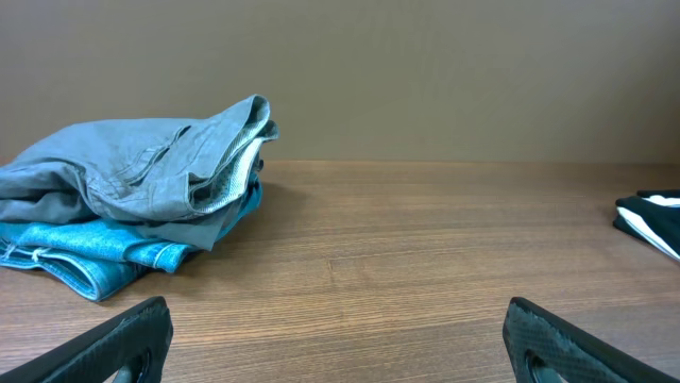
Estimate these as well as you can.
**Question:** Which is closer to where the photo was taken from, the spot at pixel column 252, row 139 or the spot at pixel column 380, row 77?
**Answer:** spot at pixel column 252, row 139

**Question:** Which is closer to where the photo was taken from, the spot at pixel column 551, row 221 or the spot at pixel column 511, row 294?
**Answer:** spot at pixel column 511, row 294

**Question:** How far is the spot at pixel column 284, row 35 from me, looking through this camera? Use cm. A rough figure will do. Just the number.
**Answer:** 51

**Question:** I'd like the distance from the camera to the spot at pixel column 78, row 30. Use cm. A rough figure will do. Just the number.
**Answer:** 46

